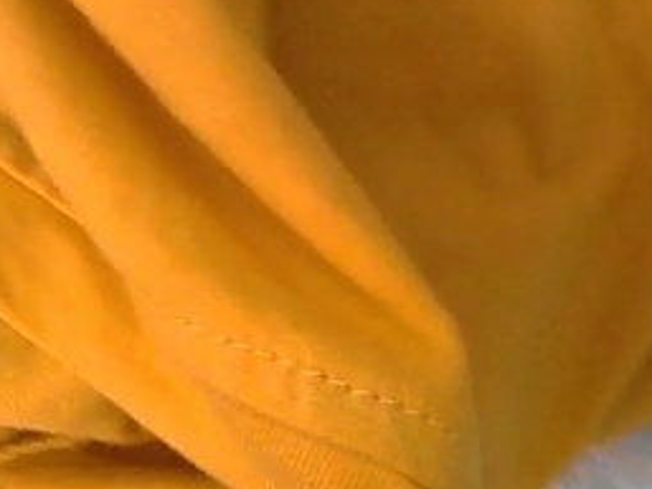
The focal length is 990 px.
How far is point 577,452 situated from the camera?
150 mm

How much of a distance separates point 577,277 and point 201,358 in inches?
2.57

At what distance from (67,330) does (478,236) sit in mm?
57

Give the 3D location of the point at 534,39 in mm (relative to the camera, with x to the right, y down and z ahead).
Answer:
(30, -30, 141)

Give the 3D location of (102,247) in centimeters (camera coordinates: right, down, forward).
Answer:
(-2.4, 0.0, 10.8)

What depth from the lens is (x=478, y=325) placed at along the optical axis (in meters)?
0.134

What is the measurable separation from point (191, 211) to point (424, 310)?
27 mm

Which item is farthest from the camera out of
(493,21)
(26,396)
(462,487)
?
(493,21)

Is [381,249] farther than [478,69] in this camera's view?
No

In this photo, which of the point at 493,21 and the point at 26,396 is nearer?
the point at 26,396

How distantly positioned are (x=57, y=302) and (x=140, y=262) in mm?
19

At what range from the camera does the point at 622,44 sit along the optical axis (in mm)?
145

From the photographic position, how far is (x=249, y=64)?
0.105 metres

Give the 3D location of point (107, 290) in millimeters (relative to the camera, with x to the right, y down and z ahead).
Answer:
(-25, 5, 118)

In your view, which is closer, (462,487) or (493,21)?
(462,487)

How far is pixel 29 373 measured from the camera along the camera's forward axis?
12.1cm

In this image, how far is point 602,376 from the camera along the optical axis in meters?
0.146

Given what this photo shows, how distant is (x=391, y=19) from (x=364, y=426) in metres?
0.069

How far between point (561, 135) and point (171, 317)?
0.068 meters

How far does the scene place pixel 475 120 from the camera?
0.144m

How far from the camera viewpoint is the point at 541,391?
0.143 metres

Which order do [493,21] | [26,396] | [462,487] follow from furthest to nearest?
[493,21] → [26,396] → [462,487]

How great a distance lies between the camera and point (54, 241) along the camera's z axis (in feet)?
0.398
